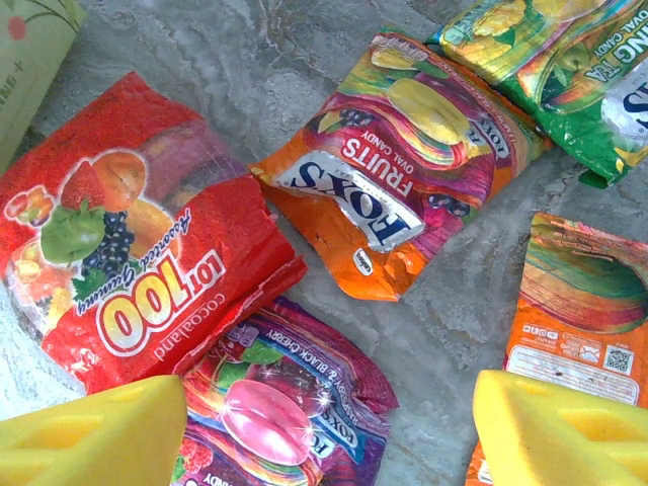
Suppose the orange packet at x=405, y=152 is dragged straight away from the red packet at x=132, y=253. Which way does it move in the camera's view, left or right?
right
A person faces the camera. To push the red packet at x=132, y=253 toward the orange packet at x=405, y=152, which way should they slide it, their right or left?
left
